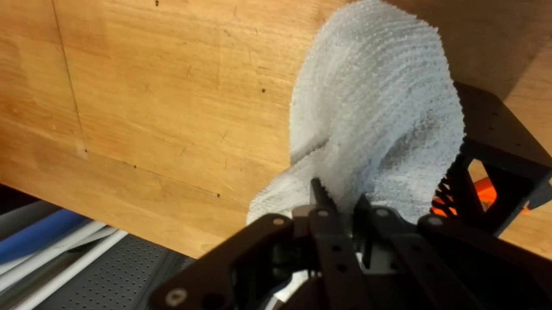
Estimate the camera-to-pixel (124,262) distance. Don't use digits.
One hundred four centimetres.
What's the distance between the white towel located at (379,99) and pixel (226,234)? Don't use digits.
Thirty-nine centimetres.
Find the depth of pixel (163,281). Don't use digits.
One hundred four centimetres.
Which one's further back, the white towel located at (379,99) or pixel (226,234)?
Pixel (226,234).
